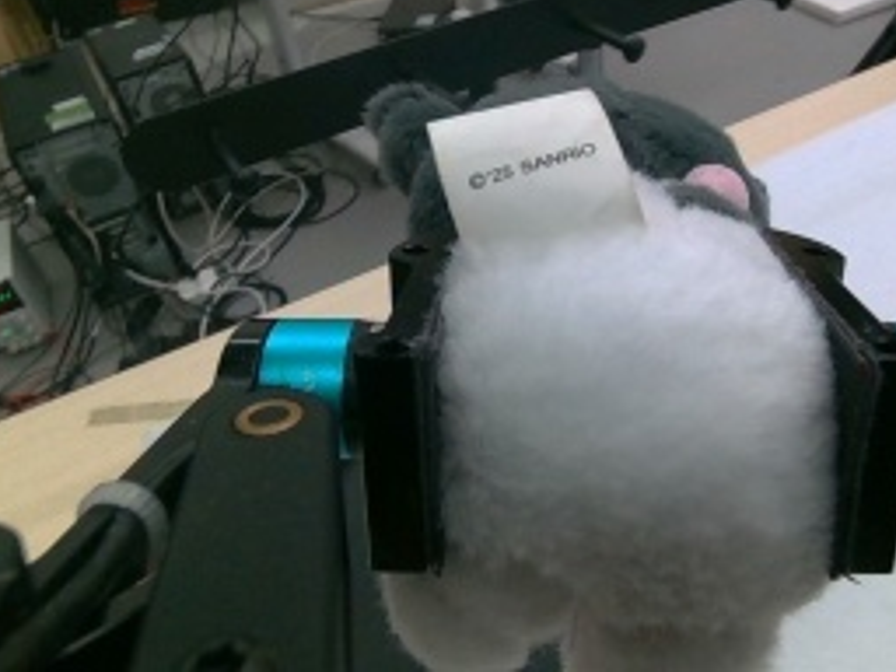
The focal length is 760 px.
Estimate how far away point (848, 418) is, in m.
0.076
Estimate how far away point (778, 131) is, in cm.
58.0
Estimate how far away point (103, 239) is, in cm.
133.5
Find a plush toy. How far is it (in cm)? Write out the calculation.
Location: (635, 379)
Opposite edges: (442, 361), (831, 436)
Apparent size = √((831 − 442)² + (436 − 361)²) = 396 px
Physical size ≈ 4.0 cm
Depth = focal length × physical size ÷ apparent size = 760 × 4.0 ÷ 396 = 7.7 cm
